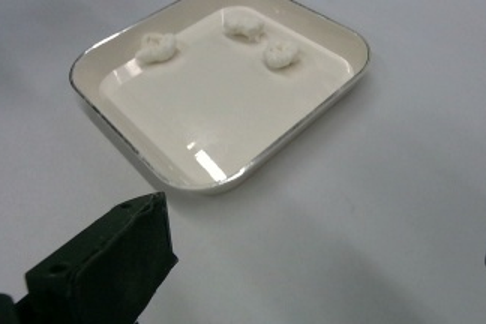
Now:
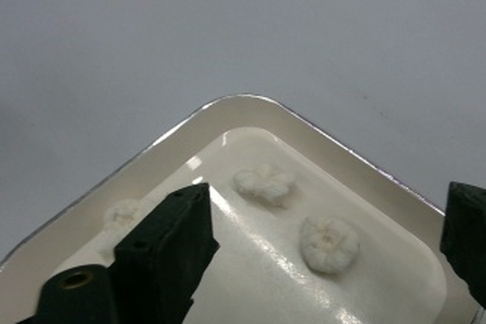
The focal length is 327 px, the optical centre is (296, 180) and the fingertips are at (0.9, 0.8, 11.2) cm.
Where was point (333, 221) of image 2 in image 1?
[285, 42]
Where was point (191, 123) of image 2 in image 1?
out of view
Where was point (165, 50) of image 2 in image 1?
out of view
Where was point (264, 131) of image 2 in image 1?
[249, 9]
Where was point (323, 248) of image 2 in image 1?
[275, 52]
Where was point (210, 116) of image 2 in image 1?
out of view
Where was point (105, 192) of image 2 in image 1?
[141, 27]
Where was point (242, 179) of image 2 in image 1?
[230, 22]
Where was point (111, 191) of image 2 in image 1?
[145, 27]
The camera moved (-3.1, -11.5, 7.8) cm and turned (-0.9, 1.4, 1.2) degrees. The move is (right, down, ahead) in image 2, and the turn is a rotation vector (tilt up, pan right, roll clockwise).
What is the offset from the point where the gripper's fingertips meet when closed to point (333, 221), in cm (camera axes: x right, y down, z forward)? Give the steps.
Same point in image 1: (285, 42)
Lens distortion: small
With the camera's turn undone = (285, 42) rotated by (0.9, -1.4, -1.2) degrees = (274, 36)
Disparity in y = 36 - 221 = -185 px
Pixels from centre = 36 - 180 = -144 px
Depth = (focal length * move down - pixels from centre * move ahead) / disparity = (327 * (-11.5) - (-144) * 7.8) / (-185) = (-3760.5 - (-1123.2)) / (-185) = -2637.3 / (-185) = 14.3 cm
Right of the camera = (x - centre x) * depth / focal length = (333 - 296) * 14.3 / 327 = 1.6 cm
Down from the camera = (y - centre y) * depth / focal length = (221 - 180) * 14.3 / 327 = 1.8 cm
From the fingertips = (right, down, depth) - fingertips = (1.6, 1.8, 14.3) - (0.9, 0.8, 11.2) = (0.7, 1.0, 3.1) cm
Between the fingers? no
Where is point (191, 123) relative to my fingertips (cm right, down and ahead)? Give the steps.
Same point in image 1: out of view, so can't triangulate
Depth: about 16.0 cm
Right of the camera = (x - centre x) * depth / focal length = (191 - 296) * 16.0 / 327 = -5.1 cm
Down from the camera = (y - centre y) * depth / focal length = (123 - 180) * 16.0 / 327 = -2.8 cm
From the fingertips = (right, down, depth) - fingertips = (-5.1, -2.8, 16.0) - (0.9, 0.8, 11.2) = (-6.0, -3.6, 4.8) cm
Between the fingers? no
